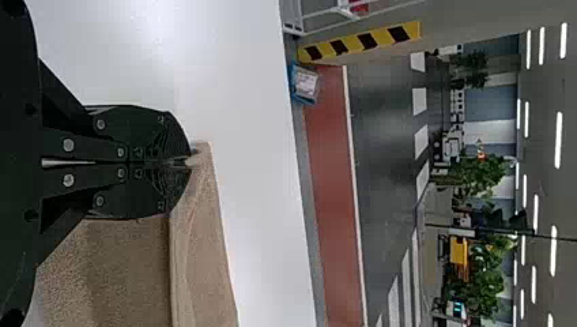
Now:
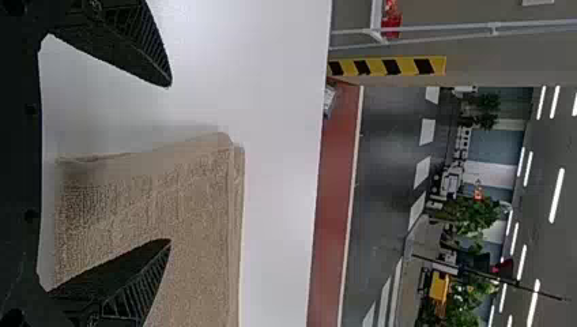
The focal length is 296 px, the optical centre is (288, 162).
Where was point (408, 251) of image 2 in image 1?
[421, 221]
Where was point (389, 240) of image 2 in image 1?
[400, 214]
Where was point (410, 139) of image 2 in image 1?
[403, 111]
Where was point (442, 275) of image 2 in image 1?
[460, 239]
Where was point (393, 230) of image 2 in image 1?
[402, 204]
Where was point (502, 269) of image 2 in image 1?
[515, 220]
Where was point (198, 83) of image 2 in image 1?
[152, 73]
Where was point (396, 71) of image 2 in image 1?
[373, 44]
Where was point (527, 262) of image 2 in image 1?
[540, 211]
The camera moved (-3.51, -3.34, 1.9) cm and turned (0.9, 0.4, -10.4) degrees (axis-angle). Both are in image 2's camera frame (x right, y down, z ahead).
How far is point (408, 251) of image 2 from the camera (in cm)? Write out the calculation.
In image 1: (421, 221)
Lens distortion: small
Corrected for the turn = (421, 221) rotated by (-0.9, -0.4, 10.4) degrees = (406, 249)
Parallax in x = 406 - 408 = -2 px, too small to triangulate
Depth ≈ 619.8 cm
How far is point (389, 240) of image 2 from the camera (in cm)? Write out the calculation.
In image 1: (400, 214)
Lens distortion: small
Corrected for the turn = (400, 214) rotated by (-0.9, -0.4, 10.4) degrees = (386, 238)
Parallax in x = 386 - 389 = -3 px, too small to triangulate
Depth ≈ 494.0 cm
